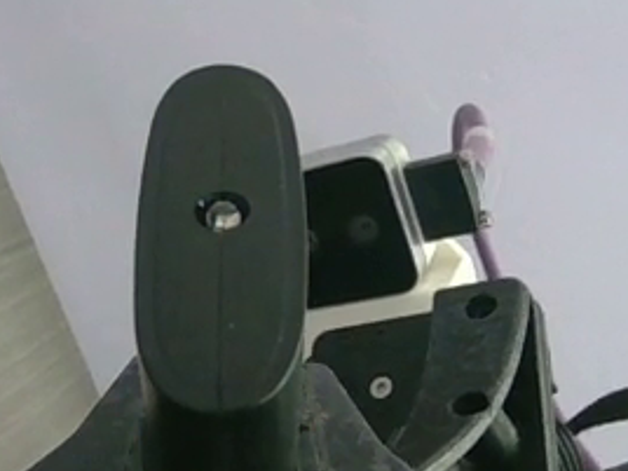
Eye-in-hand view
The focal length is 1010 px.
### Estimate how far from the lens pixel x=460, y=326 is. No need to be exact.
approx. 24cm

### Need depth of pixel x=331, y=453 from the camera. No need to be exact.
approx. 10cm

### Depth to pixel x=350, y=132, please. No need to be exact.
approx. 80cm

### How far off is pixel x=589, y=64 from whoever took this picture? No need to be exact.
approx. 78cm

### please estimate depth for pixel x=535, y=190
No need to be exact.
approx. 80cm

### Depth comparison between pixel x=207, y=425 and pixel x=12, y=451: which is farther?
pixel x=12, y=451

